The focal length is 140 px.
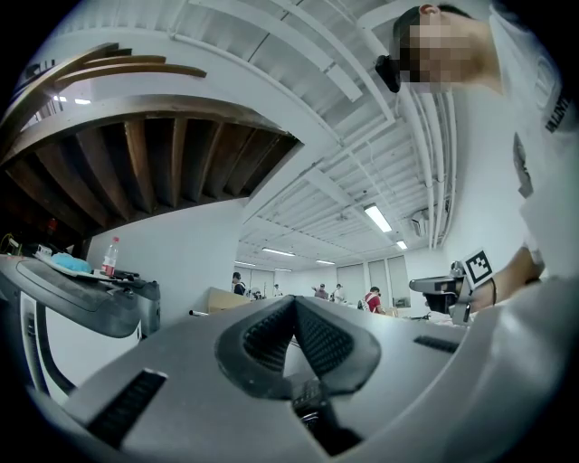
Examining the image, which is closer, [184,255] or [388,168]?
[184,255]

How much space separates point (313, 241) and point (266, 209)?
6.498 ft

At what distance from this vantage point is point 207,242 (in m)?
1.53

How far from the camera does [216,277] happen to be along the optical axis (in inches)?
60.20

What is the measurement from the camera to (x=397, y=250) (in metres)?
4.28

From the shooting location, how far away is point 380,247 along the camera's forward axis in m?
4.40

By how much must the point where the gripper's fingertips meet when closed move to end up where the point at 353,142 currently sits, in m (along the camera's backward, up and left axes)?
(-0.882, 0.803, -0.512)

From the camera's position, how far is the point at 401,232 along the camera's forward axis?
10.913ft

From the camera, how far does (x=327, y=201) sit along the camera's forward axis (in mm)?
2273

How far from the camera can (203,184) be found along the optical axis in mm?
1202

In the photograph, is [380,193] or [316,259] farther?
[316,259]

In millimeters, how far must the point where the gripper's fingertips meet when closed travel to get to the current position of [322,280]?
5818

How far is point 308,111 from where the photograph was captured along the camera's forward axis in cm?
82.3

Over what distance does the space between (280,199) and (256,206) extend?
0.45m

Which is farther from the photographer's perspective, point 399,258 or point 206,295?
point 399,258

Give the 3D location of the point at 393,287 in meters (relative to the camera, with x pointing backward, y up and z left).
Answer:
(-4.087, -2.089, -3.660)

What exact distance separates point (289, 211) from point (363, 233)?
221.5 cm

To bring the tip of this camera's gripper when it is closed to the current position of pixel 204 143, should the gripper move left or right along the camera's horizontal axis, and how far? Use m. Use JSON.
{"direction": "left", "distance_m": 0.632}

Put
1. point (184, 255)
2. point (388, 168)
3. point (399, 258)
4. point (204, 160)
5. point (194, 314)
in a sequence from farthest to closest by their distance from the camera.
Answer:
point (399, 258)
point (388, 168)
point (184, 255)
point (204, 160)
point (194, 314)

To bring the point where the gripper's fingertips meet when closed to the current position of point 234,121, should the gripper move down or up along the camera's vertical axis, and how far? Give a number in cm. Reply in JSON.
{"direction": "up", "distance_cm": 72.9}

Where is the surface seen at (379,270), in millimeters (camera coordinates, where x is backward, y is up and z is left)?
(-4615, -1581, -3349)

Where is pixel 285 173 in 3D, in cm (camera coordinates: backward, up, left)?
(-142.8, 62.4, 7.7)

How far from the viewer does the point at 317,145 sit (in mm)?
1095

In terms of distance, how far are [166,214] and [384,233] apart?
4223 millimetres

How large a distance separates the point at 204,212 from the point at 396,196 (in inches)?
118.47

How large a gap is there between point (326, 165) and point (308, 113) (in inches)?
32.44

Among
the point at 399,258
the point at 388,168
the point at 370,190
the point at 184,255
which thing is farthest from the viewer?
the point at 399,258
